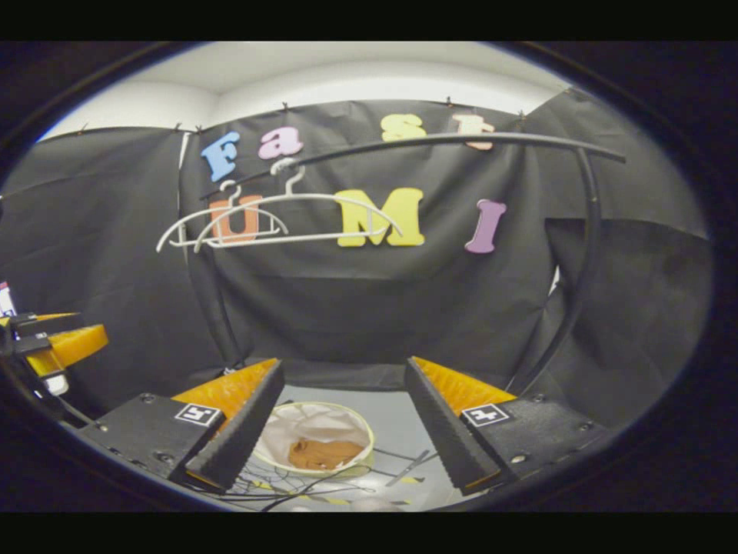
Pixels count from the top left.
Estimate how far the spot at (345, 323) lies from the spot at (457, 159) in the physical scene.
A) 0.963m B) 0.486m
A
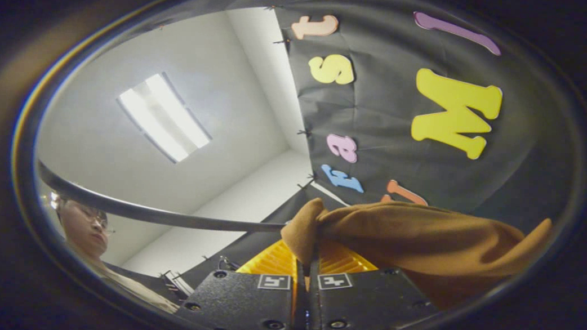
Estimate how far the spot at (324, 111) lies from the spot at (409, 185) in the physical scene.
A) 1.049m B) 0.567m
B
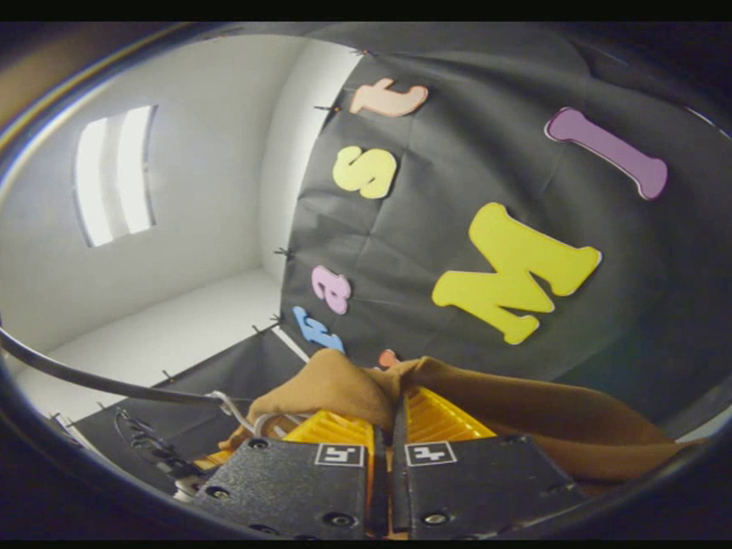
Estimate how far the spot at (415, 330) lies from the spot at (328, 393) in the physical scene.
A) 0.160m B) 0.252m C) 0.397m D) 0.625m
D
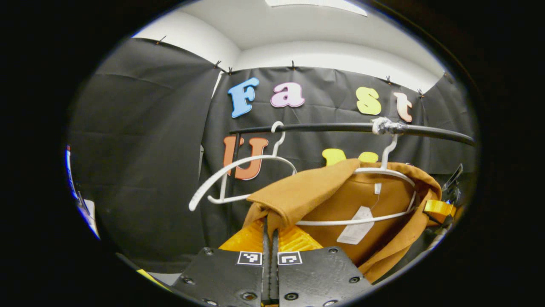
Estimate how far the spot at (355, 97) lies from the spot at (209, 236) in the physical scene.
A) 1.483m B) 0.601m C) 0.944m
A
